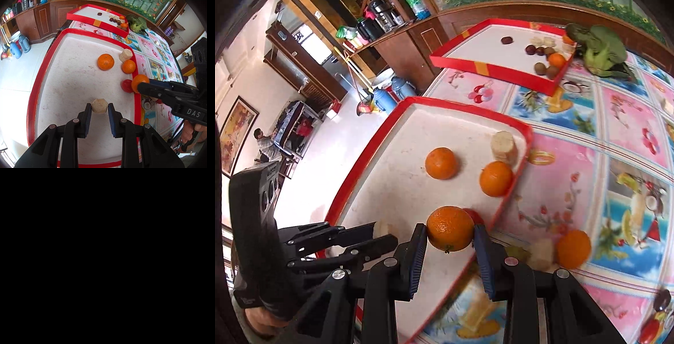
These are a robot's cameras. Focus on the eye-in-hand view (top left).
Query: Tell me the distance from the viewpoint to the red tomato at [126, 86].
Result: 16.3 centimetres
Query: Tell me the depth offset from the surface at [57, 131] to the beige hexagonal chunk at [99, 106].
Result: 5.0 centimetres
Query: Give the depth of the surface at [65, 96] relative to the camera.
Result: 13.7 centimetres
Query: How far does the camera sit from the surface at [133, 140]?
Result: 4.9 centimetres
Query: What's the camera's distance to the surface at [56, 22]?
Result: 85.0 centimetres
Query: Camera-to-surface at [111, 146] range?
Result: 12.8 centimetres
